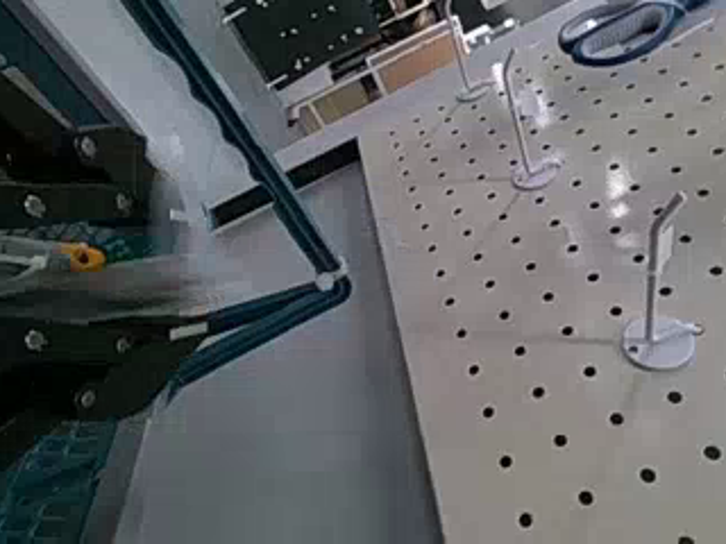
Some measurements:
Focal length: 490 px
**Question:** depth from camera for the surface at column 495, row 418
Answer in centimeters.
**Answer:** ~25.7 cm.

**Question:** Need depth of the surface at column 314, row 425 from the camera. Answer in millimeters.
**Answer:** ~358 mm.

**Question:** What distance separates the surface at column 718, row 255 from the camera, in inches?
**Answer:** ~10.1 in.

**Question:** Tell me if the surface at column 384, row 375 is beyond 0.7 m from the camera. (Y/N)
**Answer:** N.

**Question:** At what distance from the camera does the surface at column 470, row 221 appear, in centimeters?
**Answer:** ~37.2 cm.

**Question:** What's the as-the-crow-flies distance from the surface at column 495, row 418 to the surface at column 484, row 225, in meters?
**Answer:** ~0.155 m.

